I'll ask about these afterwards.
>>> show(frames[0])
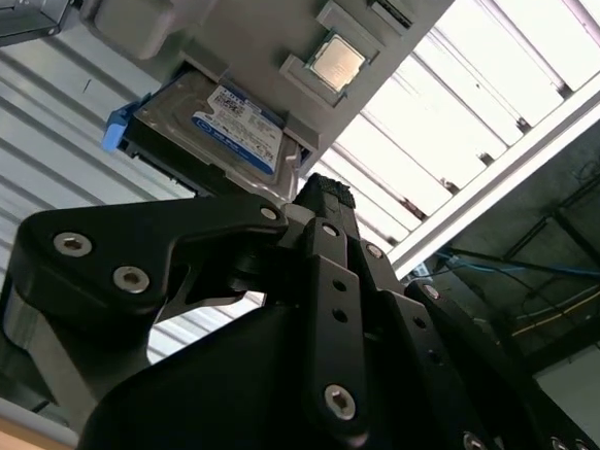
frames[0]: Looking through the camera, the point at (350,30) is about 12.0 inches away.
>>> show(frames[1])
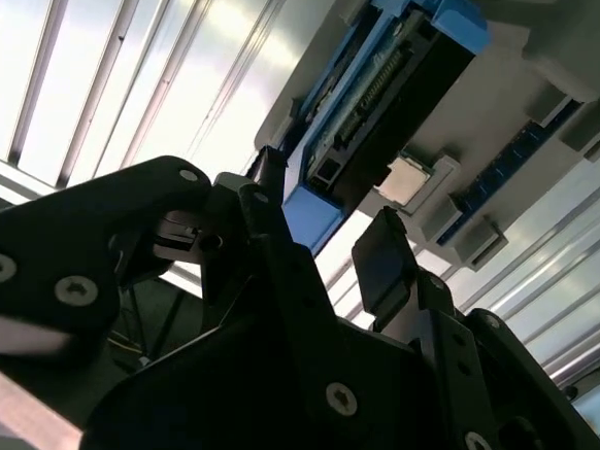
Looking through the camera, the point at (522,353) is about 4.2 inches away.
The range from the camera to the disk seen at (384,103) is 5.4 inches.
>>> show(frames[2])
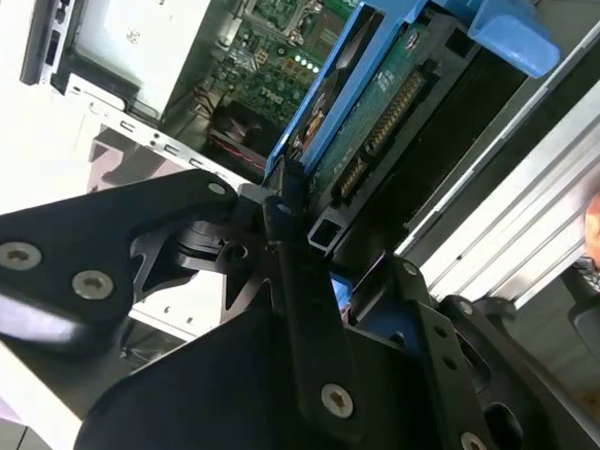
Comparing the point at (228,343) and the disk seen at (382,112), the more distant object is the disk seen at (382,112).
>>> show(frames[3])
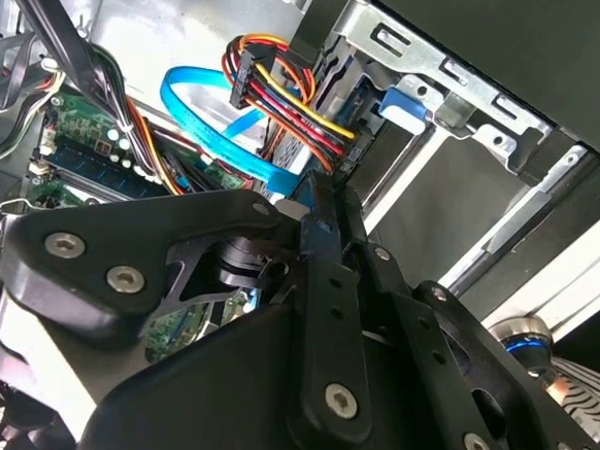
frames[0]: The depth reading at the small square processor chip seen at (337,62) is 12.4 inches.
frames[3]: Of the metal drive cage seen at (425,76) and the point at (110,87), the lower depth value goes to the metal drive cage seen at (425,76).
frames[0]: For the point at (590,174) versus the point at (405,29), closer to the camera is the point at (405,29).
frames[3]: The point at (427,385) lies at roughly 2.9 inches from the camera.
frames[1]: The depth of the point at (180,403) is 2.4 inches.
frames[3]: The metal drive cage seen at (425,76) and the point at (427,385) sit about 4.1 inches from each other.
